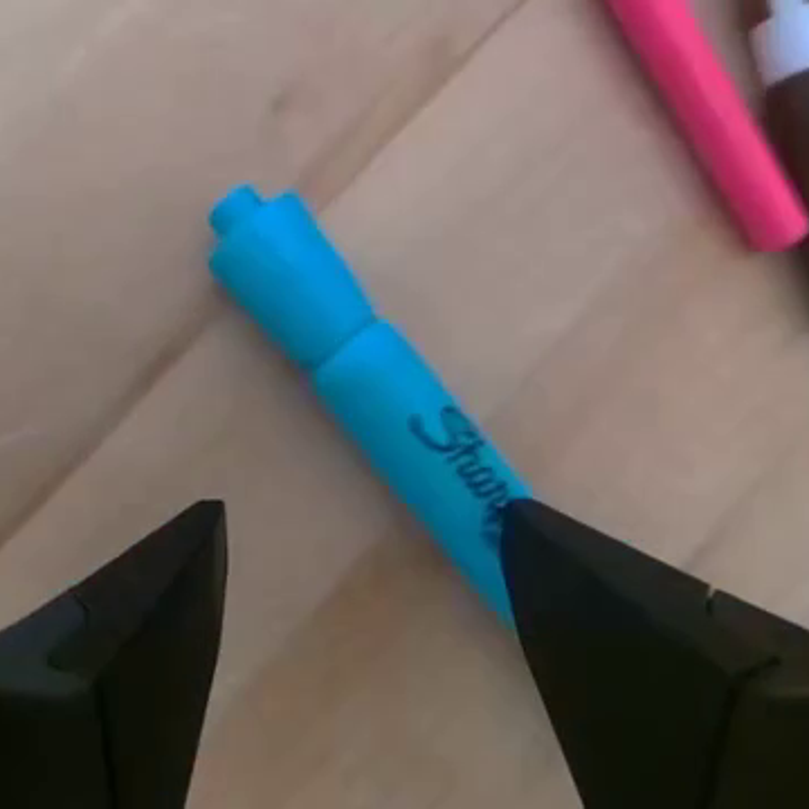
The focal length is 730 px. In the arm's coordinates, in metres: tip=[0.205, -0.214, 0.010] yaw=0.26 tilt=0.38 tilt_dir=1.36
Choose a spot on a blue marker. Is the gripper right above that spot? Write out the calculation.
Blue marker: pixel (344, 369)
Spot straight below the gripper: (347, 522)
Offset right in the picture ≈ -0.003 m
Offset up in the picture ≈ 0.026 m
Picture right, in the arm's axes = (cos(yaw), sin(yaw)) = (cos(0.26), sin(0.26)) = (0.966, 0.257)
Picture up, in the arm's axes = (-sin(yaw), cos(yaw)) = (-0.257, 0.966)
Move = offset right × picture right + offset up × picture up = -0.003 × (0.966, 0.257) + 0.026 × (-0.257, 0.966) = (-0.010, 0.024) m
New position = tip + move = (0.205, -0.214) + (-0.010, 0.024) = (0.195, -0.190) m
Length of the move = √((-0.010)² + 0.024²) = 0.026 m
Lined up (within 0.02 m)? 0.026 ≥ 0.02, so no
